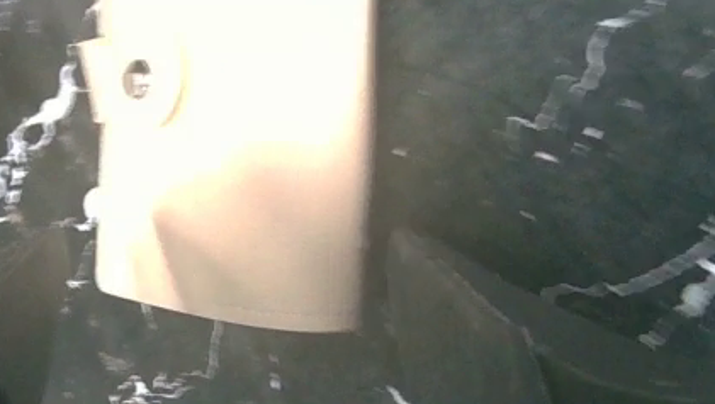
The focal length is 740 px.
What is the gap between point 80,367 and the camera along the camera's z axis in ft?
0.73

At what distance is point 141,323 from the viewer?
0.673 feet

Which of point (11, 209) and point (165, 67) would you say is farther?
point (11, 209)

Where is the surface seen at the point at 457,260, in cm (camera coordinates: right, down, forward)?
(1.5, 0.9, 12.0)

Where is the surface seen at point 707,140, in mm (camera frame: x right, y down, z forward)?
(56, -10, 129)

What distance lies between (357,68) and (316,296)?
0.05 metres

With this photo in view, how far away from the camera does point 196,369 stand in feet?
0.64

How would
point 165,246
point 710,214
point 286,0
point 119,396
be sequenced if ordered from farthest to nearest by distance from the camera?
point 119,396
point 165,246
point 286,0
point 710,214

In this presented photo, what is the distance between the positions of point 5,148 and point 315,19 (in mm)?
137

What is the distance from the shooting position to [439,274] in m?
0.12

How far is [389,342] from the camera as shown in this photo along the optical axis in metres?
0.16

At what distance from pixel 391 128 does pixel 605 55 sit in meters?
0.04

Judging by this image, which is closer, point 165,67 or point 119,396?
point 165,67

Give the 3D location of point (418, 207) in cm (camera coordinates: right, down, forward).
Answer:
(1.2, 0.1, 15.6)

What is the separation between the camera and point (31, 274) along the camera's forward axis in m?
0.12

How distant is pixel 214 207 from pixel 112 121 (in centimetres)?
3.9

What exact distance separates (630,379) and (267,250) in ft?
0.32

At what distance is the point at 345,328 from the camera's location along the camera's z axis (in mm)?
158

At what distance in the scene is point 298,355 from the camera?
0.582ft

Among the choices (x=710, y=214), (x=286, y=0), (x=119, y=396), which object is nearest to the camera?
(x=710, y=214)

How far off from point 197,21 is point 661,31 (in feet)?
0.30

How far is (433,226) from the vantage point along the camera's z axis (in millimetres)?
155
